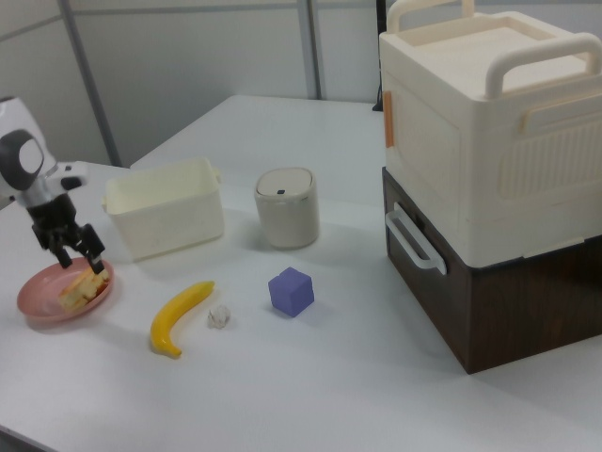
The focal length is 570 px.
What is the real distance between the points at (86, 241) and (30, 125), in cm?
21.9
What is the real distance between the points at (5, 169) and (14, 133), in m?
0.073
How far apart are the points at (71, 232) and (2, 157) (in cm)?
21.8
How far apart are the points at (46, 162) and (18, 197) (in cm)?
7.8
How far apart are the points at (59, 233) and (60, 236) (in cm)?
1.4
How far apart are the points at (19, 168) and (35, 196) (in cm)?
11.7
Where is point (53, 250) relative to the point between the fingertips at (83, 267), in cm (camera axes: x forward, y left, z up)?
-1.2, 5.4, 3.5
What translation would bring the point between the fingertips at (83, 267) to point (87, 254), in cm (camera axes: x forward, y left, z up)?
-6.0, -3.0, 2.9
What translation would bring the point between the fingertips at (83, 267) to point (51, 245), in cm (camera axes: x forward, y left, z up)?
-2.9, 5.0, 4.5
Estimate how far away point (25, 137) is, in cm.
89.9
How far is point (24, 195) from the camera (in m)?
0.974
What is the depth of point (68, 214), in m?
1.028
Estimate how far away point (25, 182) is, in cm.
88.7
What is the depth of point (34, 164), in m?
0.903
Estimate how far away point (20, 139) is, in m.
0.885
